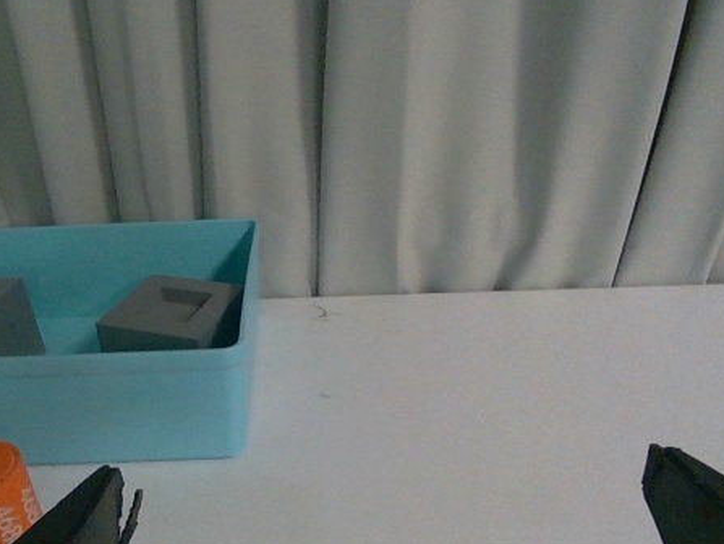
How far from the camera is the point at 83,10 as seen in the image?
54.4cm

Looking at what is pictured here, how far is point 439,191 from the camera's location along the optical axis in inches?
26.04

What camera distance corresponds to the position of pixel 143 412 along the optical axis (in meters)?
0.436

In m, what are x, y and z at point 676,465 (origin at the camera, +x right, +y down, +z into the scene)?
(0.046, 0.028, 0.096)

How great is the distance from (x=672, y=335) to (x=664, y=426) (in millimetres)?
148

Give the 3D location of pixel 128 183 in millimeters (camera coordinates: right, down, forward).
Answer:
(-223, -84, 607)

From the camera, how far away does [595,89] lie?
23.94 inches

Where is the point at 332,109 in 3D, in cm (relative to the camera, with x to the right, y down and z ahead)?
(-2.7, -14.5, 59.1)

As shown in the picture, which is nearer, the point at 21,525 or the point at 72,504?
the point at 72,504

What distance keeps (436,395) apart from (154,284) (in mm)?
259

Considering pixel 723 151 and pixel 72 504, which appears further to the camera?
pixel 723 151

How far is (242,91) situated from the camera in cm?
57.9

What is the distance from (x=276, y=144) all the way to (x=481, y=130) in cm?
19.4

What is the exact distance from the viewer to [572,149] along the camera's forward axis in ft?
2.093

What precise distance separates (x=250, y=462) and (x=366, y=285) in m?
0.279

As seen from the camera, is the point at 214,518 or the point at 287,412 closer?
the point at 214,518

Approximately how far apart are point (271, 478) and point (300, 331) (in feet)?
0.667

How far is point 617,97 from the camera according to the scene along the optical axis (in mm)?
611

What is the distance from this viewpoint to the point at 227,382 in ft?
1.411

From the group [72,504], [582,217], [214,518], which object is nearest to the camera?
[72,504]

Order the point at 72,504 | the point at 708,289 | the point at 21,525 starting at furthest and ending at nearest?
the point at 708,289 → the point at 21,525 → the point at 72,504

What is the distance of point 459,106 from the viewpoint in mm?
619

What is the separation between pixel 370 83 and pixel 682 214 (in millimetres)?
349
